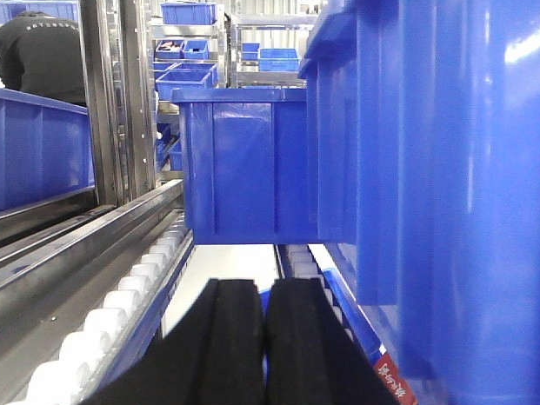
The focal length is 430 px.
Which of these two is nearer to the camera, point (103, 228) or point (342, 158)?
point (342, 158)

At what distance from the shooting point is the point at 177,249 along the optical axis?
19.73 inches

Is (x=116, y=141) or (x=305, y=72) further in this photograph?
(x=116, y=141)

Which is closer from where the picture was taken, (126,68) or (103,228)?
(103,228)

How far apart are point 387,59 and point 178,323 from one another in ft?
0.536

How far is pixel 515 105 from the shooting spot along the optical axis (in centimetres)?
13.3

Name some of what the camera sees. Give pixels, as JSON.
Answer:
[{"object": "person", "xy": [41, 57]}, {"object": "red label", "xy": [397, 380]}]

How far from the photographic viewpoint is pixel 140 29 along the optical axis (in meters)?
0.818

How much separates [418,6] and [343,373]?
145mm

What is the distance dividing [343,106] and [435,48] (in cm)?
15.5

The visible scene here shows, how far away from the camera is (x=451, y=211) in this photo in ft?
0.520

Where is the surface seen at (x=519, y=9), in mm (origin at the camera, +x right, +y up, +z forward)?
(74, 57, 127)

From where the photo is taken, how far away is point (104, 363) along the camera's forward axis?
0.968 ft

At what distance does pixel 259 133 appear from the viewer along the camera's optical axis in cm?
49.0

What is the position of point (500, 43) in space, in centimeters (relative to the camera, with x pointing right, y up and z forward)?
(7.0, 4.8, 13.0)

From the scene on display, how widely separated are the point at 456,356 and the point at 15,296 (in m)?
0.332

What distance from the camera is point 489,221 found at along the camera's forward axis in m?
0.144

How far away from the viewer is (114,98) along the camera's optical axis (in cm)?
79.0
